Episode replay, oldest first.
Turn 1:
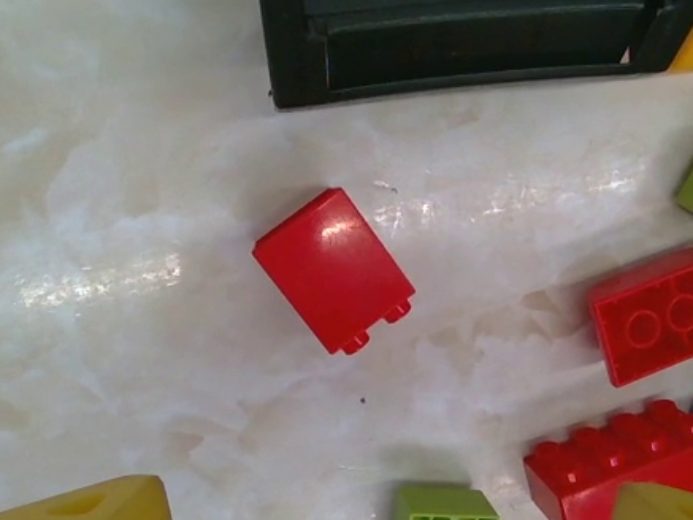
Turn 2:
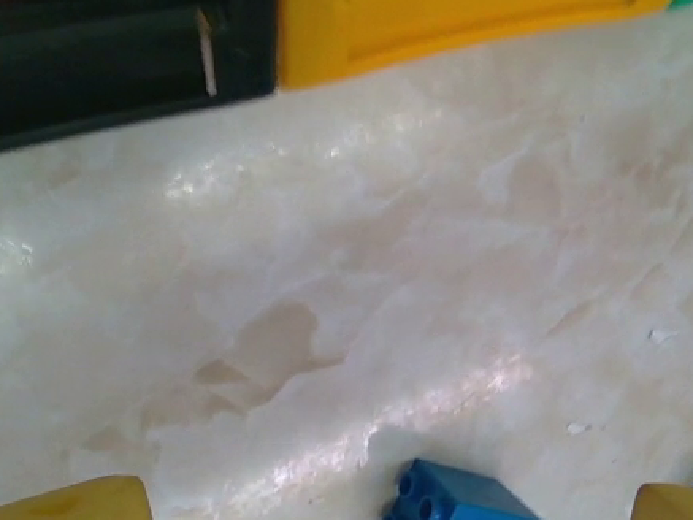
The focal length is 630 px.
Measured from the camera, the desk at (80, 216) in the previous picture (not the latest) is 202 millimeters away.
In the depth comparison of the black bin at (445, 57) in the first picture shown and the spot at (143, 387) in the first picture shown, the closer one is the black bin at (445, 57) in the first picture shown.
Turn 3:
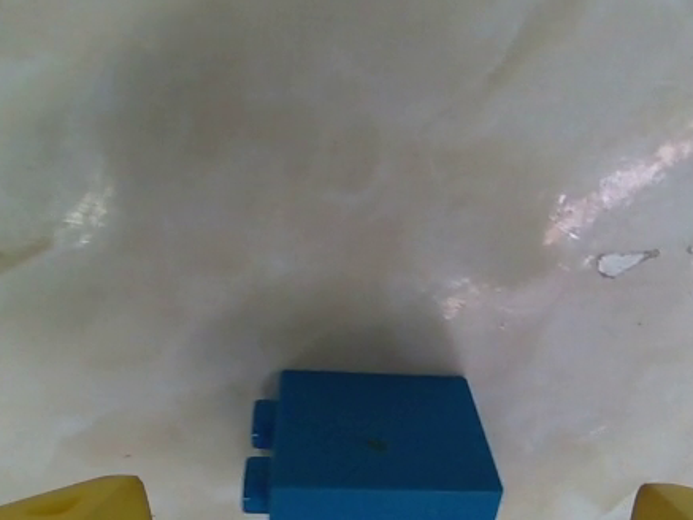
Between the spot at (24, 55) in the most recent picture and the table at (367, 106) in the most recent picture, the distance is 53 millimeters.
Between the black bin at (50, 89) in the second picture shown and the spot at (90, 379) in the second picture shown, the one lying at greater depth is the spot at (90, 379) in the second picture shown.
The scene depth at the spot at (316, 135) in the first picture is 208 millimeters.
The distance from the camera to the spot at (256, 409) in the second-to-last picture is 197 millimeters.
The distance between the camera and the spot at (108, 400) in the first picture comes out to 209 millimeters.
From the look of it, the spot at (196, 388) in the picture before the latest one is 190 millimeters from the camera.
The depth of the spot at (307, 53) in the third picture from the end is 162 millimeters.
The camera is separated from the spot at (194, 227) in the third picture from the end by 206 millimeters.
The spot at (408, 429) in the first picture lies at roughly 223 millimeters from the camera.
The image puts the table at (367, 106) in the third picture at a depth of 104 millimeters.
